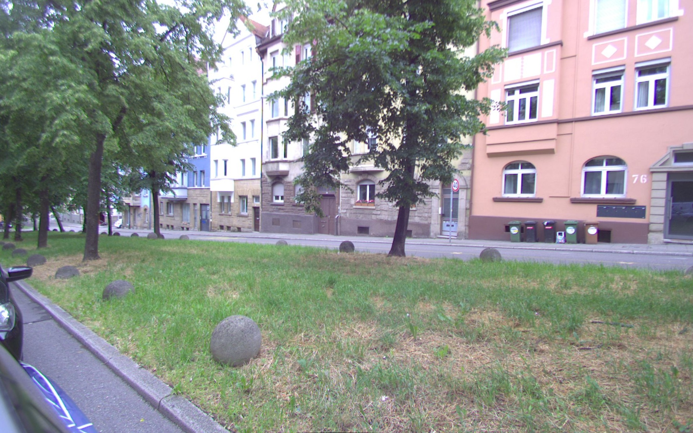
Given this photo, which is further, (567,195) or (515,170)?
(515,170)

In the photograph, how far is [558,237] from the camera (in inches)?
590

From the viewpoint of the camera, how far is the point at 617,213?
46.3ft

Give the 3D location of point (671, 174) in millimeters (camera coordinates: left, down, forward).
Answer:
(-12135, -1458, 13243)

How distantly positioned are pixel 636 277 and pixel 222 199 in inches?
1318

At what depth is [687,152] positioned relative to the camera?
13003 millimetres

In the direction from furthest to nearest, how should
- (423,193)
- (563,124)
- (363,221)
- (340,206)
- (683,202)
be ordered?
(340,206), (363,221), (563,124), (683,202), (423,193)

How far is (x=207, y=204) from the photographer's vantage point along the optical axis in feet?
119

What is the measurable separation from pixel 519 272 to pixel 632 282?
1.72 metres

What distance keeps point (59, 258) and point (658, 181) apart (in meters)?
21.6

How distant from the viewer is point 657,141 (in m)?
13.3

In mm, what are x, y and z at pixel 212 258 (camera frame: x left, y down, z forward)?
(3628, 1181, 10161)

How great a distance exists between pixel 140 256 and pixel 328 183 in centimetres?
680

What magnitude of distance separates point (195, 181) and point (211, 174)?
20.4 feet

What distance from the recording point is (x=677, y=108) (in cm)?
1294

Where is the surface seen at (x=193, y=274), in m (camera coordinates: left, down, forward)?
(3.00, 1.17, 7.33)

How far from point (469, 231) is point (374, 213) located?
6.06 meters

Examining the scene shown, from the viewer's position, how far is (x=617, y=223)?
13998 millimetres

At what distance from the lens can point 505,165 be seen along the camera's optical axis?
17014 millimetres

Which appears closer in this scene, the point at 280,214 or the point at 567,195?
the point at 567,195

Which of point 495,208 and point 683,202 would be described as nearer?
point 683,202

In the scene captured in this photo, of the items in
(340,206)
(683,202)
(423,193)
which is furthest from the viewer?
(340,206)

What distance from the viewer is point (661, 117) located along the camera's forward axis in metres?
13.2
